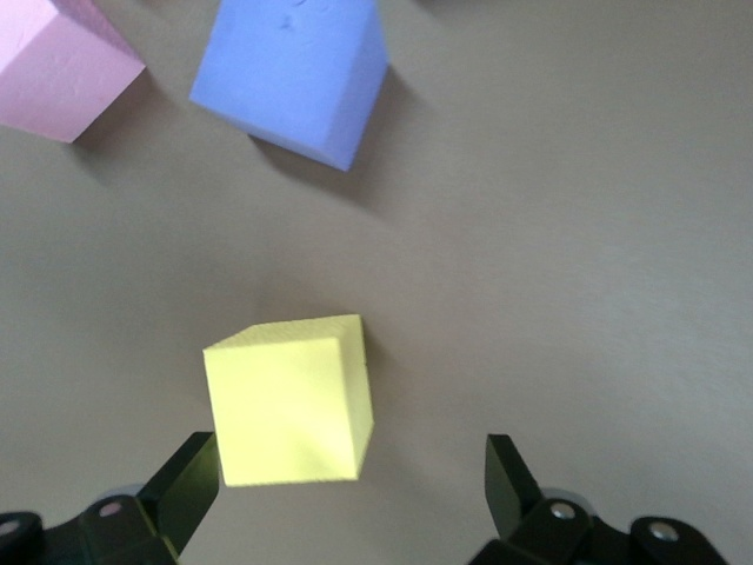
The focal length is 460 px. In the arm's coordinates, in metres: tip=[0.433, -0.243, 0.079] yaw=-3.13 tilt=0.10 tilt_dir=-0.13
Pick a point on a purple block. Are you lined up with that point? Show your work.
Purple block: pixel (66, 64)
Going straight down, the gripper lands at: (372, 401)
Gap right in the picture ≈ -0.137 m
Gap up in the picture ≈ 0.166 m
Picture right, in the arm's axes = (cos(yaw), sin(yaw)) = (cos(-3.13), sin(-3.13)) = (-1.000, -0.012)
Picture up, in the arm's axes = (-sin(yaw), cos(yaw)) = (0.012, -1.000)
Move = gap right · picture right + gap up · picture up = -0.137 · (-1.000, -0.012) + 0.166 · (0.012, -1.000) = (0.139, -0.164) m
Goal = tip + move = (0.433, -0.243) + (0.139, -0.164) = (0.572, -0.407) m
Distance to move = √(0.139² + (-0.164)²) = 0.215 m
Lined up (within 0.02 m)? 0.215 ≥ 0.02, so no
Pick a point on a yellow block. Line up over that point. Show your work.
Yellow block: pixel (288, 381)
Going straight down, the gripper lands at: (372, 401)
Gap right in the picture ≈ -0.030 m
Gap up in the picture ≈ 0.021 m
Picture right, in the arm's axes = (cos(yaw), sin(yaw)) = (cos(-3.13), sin(-3.13)) = (-1.000, -0.012)
Picture up, in the arm's axes = (-sin(yaw), cos(yaw)) = (0.012, -1.000)
Move = gap right · picture right + gap up · picture up = -0.030 · (-1.000, -0.012) + 0.021 · (0.012, -1.000) = (0.030, -0.021) m
Goal = tip + move = (0.433, -0.243) + (0.030, -0.021) = (0.463, -0.264) m
Distance to move = √(0.030² + (-0.021)²) = 0.037 m
Lined up already (within 0.02 m)? 0.037 ≥ 0.02, so no
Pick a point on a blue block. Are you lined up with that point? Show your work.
Blue block: pixel (291, 70)
Going straight down, the gripper lands at: (372, 401)
Gap right in the picture ≈ -0.024 m
Gap up in the picture ≈ 0.147 m
Picture right, in the arm's axes = (cos(yaw), sin(yaw)) = (cos(-3.13), sin(-3.13)) = (-1.000, -0.012)
Picture up, in the arm's axes = (-sin(yaw), cos(yaw)) = (0.012, -1.000)
Move = gap right · picture right + gap up · picture up = -0.024 · (-1.000, -0.012) + 0.147 · (0.012, -1.000) = (0.026, -0.147) m
Goal = tip + move = (0.433, -0.243) + (0.026, -0.147) = (0.459, -0.390) m
Distance to move = √(0.026² + (-0.147)²) = 0.149 m
Lined up (within 0.02 m)? 0.149 ≥ 0.02, so no
